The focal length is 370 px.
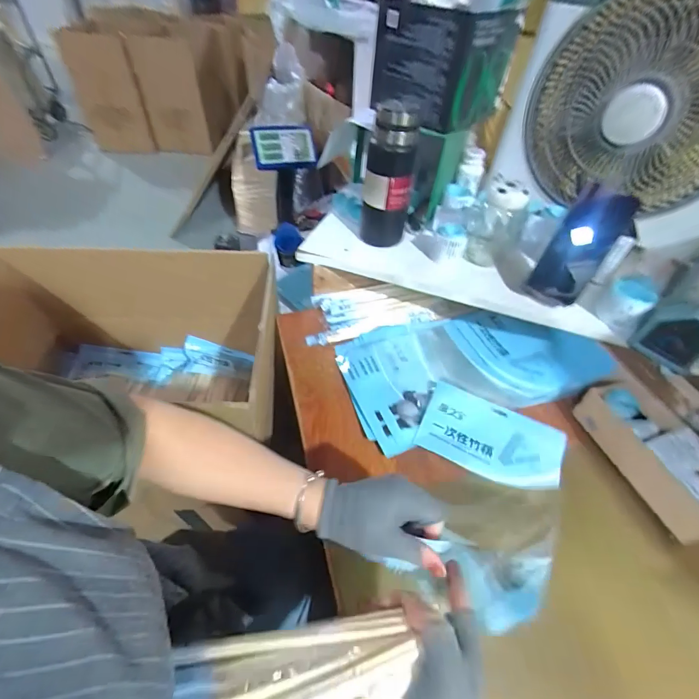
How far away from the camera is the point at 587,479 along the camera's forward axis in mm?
545

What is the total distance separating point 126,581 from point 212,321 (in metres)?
0.679

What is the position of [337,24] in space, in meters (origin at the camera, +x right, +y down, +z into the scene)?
(-0.040, -1.097, 1.236)

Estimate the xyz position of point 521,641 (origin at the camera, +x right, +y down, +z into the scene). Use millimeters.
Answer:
(244, 414, 519)

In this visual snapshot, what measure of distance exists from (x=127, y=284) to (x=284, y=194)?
1.033 meters

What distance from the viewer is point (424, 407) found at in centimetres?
57.3

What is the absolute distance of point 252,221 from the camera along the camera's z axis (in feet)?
5.734

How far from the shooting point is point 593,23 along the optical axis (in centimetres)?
56.2

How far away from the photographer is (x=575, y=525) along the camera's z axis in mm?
533

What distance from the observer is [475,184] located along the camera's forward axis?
2.431 ft

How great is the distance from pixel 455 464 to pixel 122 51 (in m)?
2.611

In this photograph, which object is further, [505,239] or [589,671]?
[505,239]

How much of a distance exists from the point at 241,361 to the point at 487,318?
1.833 ft

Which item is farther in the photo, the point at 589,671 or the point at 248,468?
the point at 589,671

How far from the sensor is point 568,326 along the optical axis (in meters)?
0.573

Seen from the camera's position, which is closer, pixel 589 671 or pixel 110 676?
pixel 110 676

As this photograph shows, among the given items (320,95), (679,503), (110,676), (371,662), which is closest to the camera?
(110,676)

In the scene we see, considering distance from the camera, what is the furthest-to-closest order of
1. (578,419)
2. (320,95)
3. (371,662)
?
1. (320,95)
2. (578,419)
3. (371,662)

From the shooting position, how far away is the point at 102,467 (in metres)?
0.286

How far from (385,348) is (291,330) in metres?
0.176

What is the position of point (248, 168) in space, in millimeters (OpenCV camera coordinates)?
(-431, -771, 1554)

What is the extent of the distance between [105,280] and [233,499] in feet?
2.022

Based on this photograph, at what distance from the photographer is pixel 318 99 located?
143.7 cm
